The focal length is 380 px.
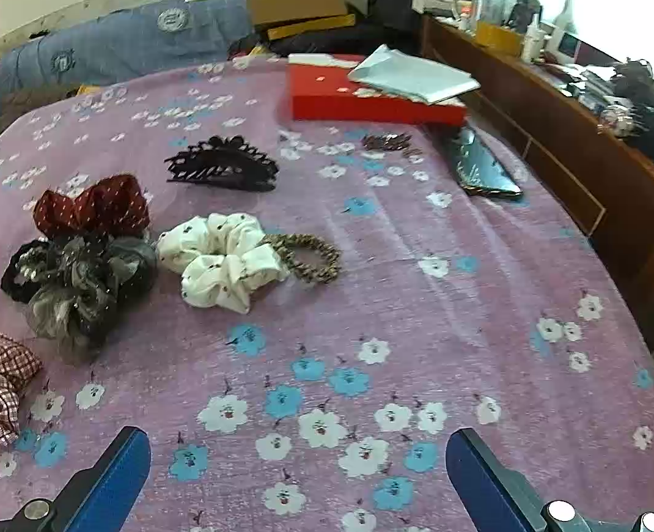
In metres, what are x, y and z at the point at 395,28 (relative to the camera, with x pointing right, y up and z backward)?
(0.267, 0.903, -1.195)

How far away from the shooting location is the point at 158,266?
0.891ft

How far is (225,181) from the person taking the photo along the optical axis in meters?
0.344

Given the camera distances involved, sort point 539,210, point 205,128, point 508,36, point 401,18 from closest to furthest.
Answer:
point 539,210 < point 205,128 < point 508,36 < point 401,18

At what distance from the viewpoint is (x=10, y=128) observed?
529mm

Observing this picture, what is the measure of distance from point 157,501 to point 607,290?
1.296 ft

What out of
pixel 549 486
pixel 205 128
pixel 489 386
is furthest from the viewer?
pixel 205 128

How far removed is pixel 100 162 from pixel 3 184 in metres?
0.176

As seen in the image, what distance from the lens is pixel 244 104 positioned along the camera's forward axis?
0.500m

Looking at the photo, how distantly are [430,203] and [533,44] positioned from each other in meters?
0.568

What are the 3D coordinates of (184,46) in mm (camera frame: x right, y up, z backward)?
(-576, 973, -1337)

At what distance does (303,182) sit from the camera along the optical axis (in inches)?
14.11

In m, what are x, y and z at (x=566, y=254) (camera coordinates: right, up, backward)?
(0.231, 0.020, -0.309)

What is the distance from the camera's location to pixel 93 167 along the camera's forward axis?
0.386m

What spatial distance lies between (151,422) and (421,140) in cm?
41.9

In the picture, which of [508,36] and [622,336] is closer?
[622,336]

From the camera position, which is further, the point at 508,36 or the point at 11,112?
the point at 11,112

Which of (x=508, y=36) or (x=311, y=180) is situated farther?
(x=508, y=36)

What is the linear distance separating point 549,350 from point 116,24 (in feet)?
6.201

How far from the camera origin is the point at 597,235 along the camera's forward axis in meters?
0.467

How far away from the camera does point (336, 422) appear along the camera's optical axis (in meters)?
0.198

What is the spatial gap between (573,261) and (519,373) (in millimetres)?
152

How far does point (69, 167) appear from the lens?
0.392 meters
